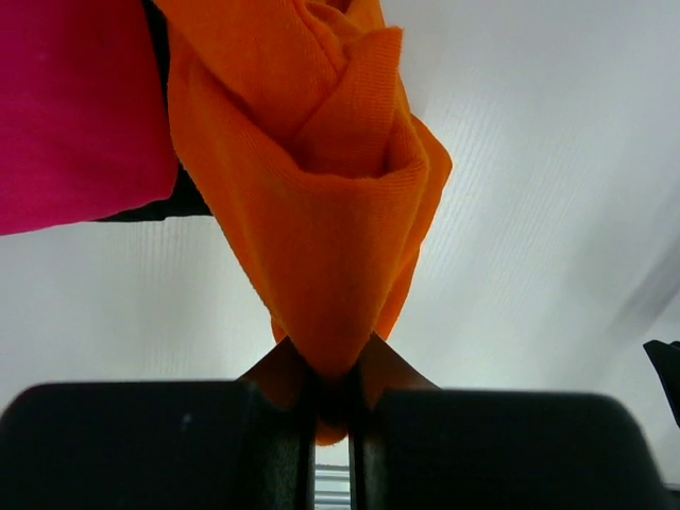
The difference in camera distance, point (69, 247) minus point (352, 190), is 22.9 centimetres.
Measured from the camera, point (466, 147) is 31.1 centimetres away.
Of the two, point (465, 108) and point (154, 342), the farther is point (154, 342).
